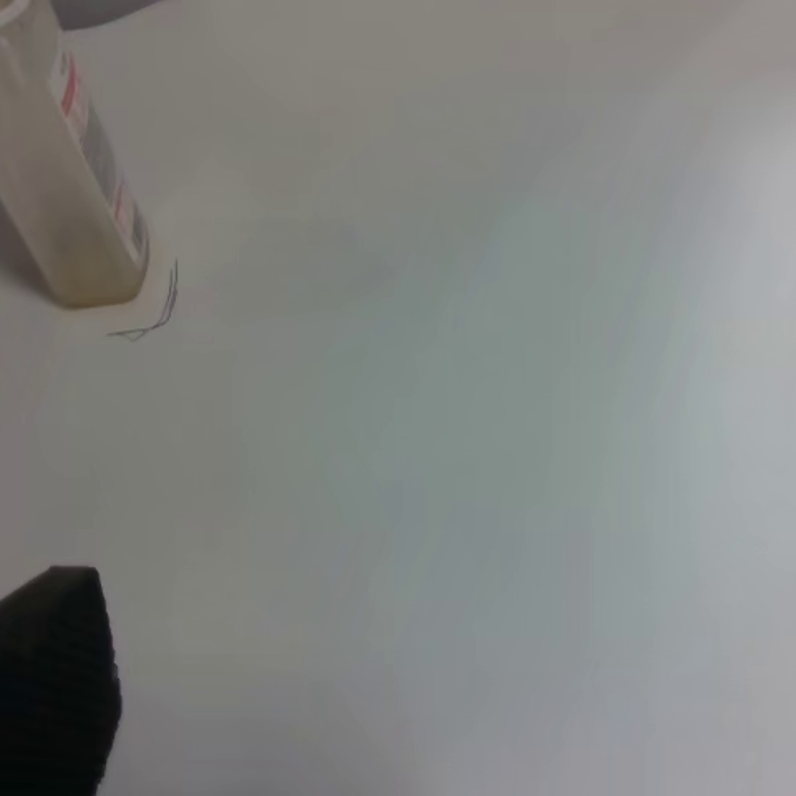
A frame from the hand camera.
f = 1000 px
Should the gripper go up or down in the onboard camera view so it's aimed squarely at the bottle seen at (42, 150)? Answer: up
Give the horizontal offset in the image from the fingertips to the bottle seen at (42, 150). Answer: 0.185m left
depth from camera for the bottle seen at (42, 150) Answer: about 0.403m
